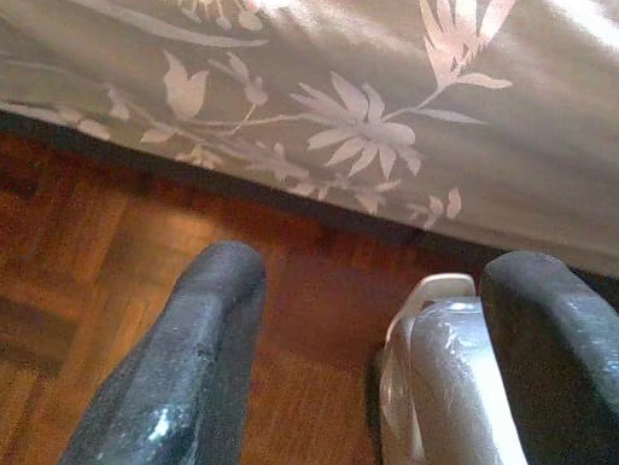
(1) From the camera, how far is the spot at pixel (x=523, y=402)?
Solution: 0.084 m
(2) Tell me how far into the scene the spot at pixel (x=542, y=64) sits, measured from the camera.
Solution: 0.224 m
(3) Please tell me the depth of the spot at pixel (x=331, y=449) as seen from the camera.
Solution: 0.582 m
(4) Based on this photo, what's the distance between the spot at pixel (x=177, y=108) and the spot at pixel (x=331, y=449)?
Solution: 0.440 m
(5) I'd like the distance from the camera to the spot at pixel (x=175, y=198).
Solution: 0.663 m
